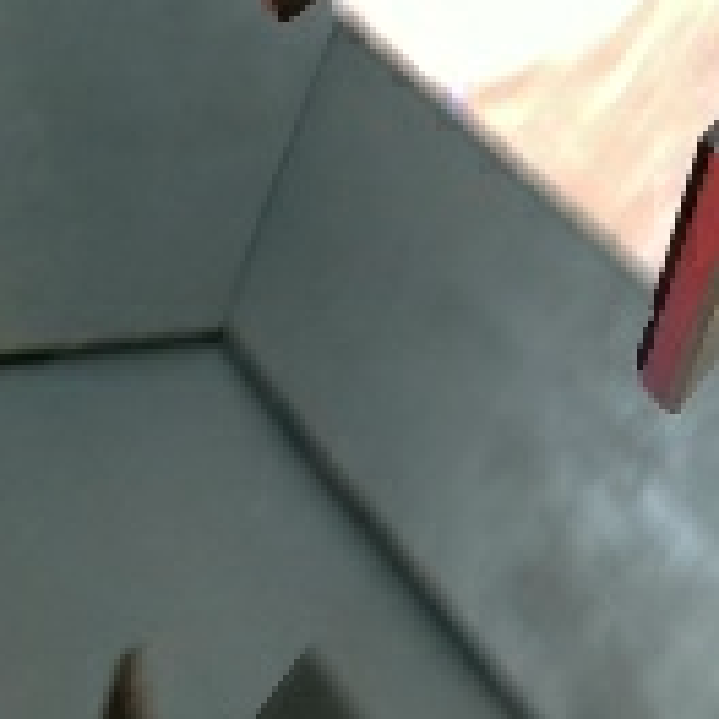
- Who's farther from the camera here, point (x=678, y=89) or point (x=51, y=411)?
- Point (x=678, y=89)
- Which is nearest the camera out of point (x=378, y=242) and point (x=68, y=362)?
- Point (x=68, y=362)
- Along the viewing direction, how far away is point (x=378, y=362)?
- 20.8 in
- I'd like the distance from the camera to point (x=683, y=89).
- 22.9 in
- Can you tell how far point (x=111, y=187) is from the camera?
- 19.7 in
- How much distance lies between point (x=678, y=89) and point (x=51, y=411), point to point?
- 17.2 in
